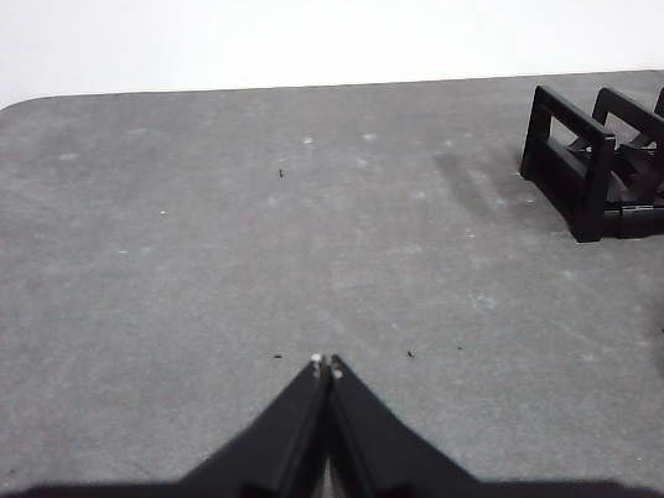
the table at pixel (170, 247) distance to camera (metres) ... 0.410
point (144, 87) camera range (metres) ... 0.732
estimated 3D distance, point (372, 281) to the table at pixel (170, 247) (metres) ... 0.152
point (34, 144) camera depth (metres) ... 0.590
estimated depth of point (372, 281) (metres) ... 0.369
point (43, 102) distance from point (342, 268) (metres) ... 0.531
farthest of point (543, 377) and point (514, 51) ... point (514, 51)
